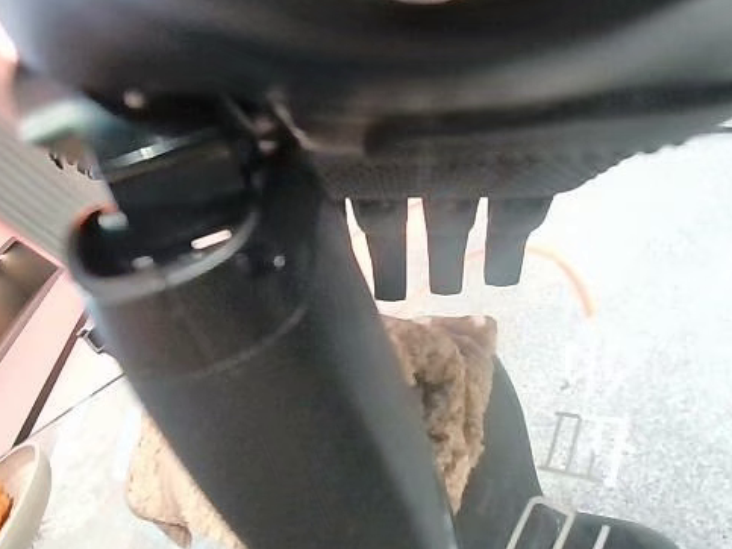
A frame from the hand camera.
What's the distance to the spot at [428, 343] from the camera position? 13.4 centimeters
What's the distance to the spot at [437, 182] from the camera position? 6.8 centimeters
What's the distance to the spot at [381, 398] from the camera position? 7.2 centimeters
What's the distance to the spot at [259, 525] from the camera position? 7.2 centimeters
